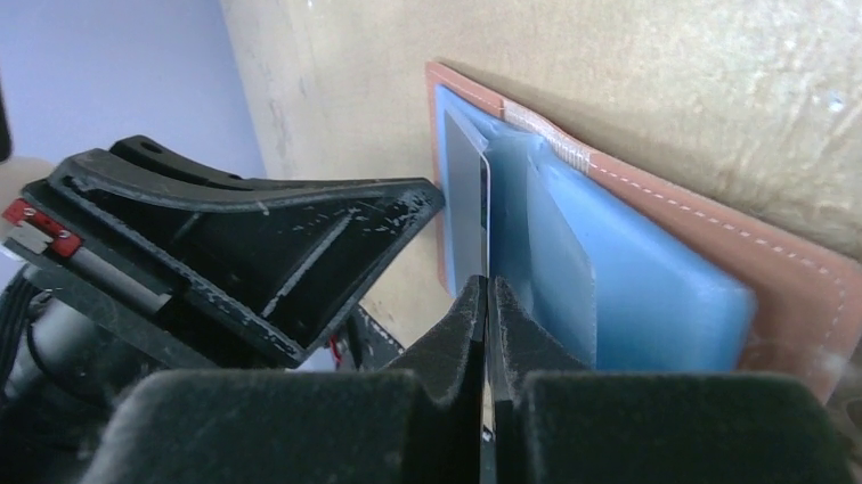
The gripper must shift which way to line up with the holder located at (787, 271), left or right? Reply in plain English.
The holder located at (787, 271) lies to the gripper's right.
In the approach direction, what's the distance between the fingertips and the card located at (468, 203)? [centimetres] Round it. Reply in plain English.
The axial distance from the jaws to the card located at (468, 203) is 3 centimetres.
